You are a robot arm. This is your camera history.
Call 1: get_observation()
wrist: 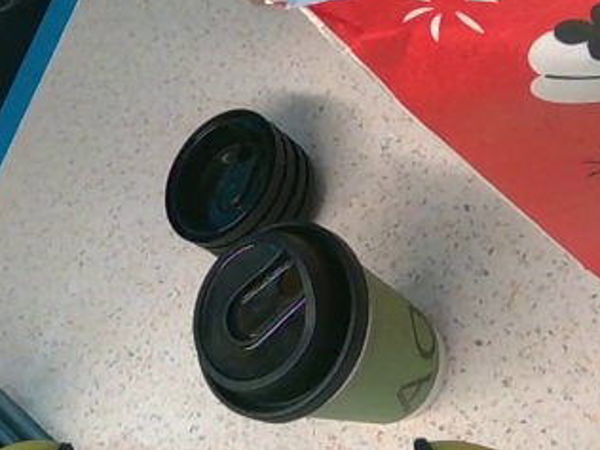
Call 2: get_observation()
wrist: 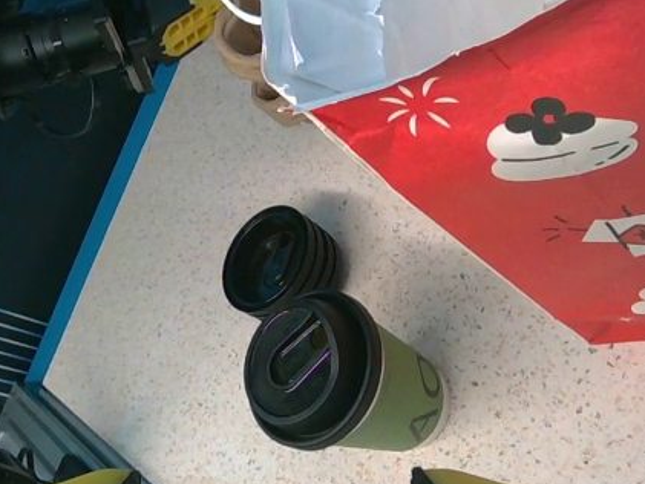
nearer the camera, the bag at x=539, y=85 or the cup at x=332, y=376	the bag
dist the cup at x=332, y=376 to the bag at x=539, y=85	18.4 centimetres
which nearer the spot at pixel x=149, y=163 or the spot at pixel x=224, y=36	the spot at pixel x=224, y=36
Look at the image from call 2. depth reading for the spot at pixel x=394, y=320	43.7 centimetres
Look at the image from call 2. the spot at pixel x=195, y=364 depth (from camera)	55.8 centimetres
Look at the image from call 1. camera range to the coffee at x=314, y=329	29.7 centimetres
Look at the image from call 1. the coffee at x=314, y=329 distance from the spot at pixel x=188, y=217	19.4 centimetres
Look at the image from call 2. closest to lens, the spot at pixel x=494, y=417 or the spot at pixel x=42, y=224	the spot at pixel x=494, y=417
